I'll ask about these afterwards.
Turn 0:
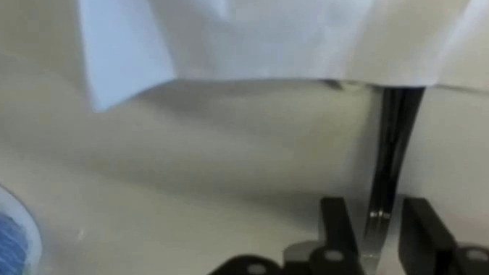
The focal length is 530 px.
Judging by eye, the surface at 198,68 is 134 mm from the camera.
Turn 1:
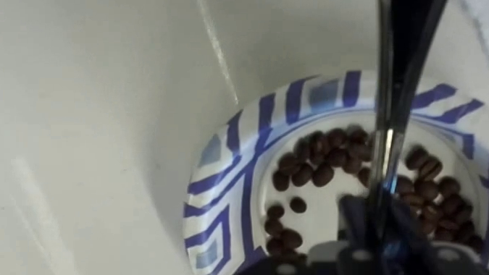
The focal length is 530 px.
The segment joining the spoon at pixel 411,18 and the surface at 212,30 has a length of 111 mm.
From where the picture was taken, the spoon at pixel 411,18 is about 126 mm away.
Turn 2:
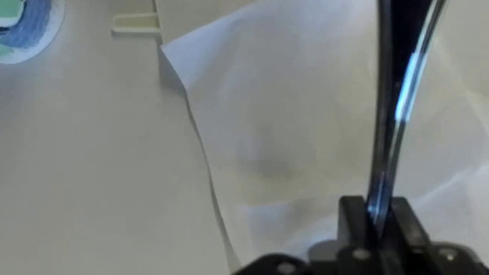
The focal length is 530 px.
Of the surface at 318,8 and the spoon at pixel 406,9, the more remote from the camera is the surface at 318,8.
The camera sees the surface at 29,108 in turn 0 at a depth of 159 mm.
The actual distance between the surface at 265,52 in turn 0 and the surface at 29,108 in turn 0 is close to 73 mm.
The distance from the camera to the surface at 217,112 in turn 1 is 237 mm.
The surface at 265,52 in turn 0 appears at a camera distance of 135 mm.
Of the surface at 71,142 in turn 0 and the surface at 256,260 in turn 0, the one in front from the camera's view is the surface at 256,260 in turn 0.
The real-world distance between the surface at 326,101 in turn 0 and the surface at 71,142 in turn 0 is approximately 77 mm.
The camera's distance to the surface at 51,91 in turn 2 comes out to 290 mm.
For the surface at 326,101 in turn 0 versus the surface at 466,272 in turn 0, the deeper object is the surface at 326,101 in turn 0.
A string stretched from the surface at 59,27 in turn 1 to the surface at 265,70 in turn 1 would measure 91 mm.
